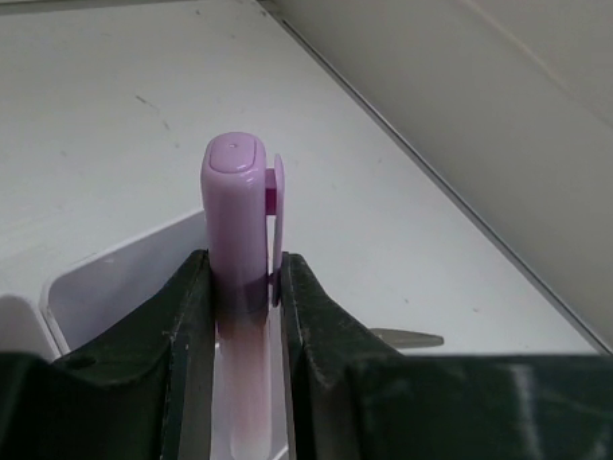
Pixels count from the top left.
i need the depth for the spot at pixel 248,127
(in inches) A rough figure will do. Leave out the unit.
19
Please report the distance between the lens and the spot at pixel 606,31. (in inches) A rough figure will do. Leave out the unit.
21
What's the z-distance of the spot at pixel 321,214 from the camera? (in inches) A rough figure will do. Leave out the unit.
18
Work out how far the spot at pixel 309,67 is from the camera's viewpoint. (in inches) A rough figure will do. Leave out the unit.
24
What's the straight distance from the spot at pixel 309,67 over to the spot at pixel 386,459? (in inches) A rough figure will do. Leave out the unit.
24
